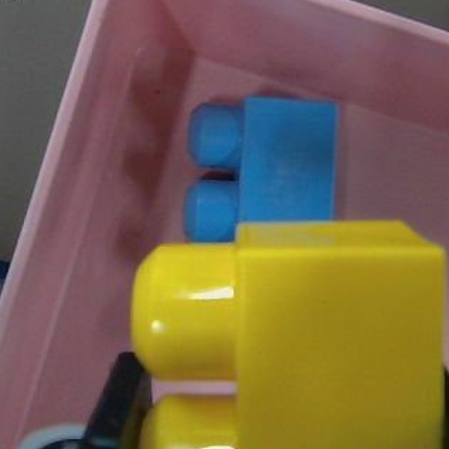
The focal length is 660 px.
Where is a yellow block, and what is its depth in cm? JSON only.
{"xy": [320, 315], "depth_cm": 11.6}
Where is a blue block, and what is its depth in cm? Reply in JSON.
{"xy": [276, 142], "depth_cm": 25.9}
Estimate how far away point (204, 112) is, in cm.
26.5
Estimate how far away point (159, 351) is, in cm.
12.3
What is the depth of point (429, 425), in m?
0.12
